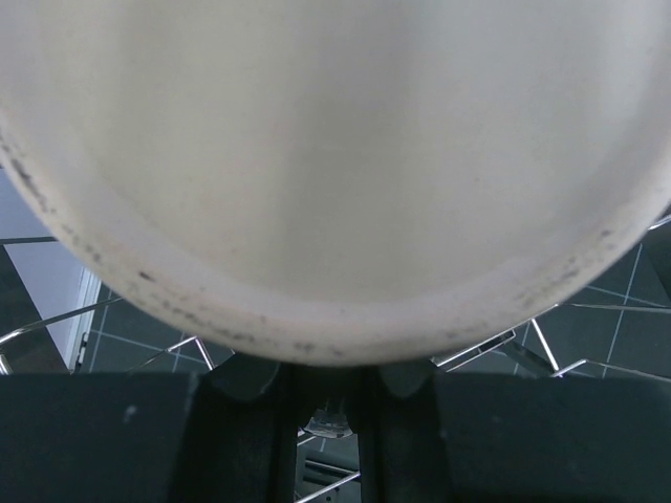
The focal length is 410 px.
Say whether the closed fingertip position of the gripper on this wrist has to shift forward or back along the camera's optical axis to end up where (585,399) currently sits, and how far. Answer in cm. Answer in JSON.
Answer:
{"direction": "back", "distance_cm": 11.5}

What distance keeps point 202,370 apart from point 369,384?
0.498 meters

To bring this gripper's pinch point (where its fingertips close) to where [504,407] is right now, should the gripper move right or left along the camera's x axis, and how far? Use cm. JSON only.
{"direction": "right", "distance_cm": 1.7}

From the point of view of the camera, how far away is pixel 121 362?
52.4 cm

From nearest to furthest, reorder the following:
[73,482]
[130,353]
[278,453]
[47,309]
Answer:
[73,482] → [278,453] → [47,309] → [130,353]

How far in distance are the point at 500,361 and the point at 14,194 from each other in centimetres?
57.8

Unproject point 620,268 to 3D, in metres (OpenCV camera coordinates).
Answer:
(0.357, 0.019, 0.512)

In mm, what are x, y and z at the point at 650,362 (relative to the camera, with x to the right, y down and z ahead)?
(397, 137, 514)

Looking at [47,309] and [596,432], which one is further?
[47,309]

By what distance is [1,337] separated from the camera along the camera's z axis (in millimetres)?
151

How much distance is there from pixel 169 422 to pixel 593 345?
0.598 m

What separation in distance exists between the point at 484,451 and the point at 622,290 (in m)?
0.595

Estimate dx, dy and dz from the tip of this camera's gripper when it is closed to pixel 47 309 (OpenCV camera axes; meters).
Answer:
(-0.339, 0.048, 0.334)

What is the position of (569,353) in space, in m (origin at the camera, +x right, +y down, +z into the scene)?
(0.295, 0.126, 0.515)

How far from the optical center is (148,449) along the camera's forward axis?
3.1cm

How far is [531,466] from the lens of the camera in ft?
0.099

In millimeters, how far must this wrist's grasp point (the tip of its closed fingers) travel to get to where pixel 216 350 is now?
410

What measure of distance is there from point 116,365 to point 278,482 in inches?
21.63

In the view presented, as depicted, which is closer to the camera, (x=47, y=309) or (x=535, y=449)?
(x=535, y=449)

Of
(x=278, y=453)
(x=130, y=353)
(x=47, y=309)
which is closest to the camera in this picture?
(x=278, y=453)

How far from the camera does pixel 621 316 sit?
1.685ft

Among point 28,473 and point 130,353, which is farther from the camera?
point 130,353

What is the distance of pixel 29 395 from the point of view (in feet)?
0.110

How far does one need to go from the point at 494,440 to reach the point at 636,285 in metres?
0.605

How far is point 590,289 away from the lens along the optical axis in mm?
513

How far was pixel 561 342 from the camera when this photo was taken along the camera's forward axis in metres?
0.515

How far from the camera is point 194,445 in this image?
3.2cm
